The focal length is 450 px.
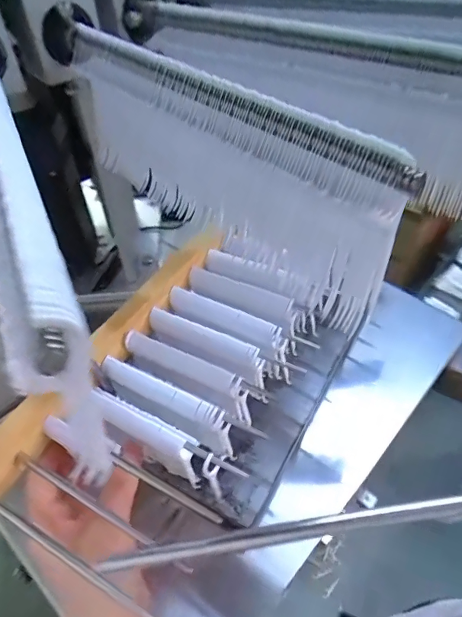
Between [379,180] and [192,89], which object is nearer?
[379,180]

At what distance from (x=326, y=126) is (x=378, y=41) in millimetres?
100

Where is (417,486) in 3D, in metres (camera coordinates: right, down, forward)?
(0.575, 0.546, 1.373)

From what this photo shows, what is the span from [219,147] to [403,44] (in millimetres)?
102

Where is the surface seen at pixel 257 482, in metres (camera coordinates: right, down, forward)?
(0.023, 0.146, 0.374)

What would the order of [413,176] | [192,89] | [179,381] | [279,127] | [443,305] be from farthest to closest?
[443,305] > [179,381] > [192,89] > [279,127] > [413,176]

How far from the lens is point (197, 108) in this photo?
0.615 feet

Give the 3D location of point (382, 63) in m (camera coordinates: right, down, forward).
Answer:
(0.072, -0.116, 0.211)

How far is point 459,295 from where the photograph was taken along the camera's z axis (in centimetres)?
140.3

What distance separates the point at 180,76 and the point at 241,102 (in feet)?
0.13

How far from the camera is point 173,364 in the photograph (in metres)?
0.34

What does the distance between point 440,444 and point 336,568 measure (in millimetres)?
501

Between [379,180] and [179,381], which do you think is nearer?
[379,180]

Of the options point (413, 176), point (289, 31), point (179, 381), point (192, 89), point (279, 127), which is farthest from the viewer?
point (179, 381)

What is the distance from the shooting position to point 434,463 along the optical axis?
4.541ft

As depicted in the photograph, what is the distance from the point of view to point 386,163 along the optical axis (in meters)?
0.14

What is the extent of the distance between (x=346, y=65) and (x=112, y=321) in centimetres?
23.0

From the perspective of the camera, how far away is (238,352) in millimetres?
336

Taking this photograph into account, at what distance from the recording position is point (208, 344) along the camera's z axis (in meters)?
0.35

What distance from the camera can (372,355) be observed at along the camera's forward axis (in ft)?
1.65

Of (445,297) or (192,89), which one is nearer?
(192,89)

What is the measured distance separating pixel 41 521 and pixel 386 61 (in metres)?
0.32

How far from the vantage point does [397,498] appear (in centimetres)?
137.6
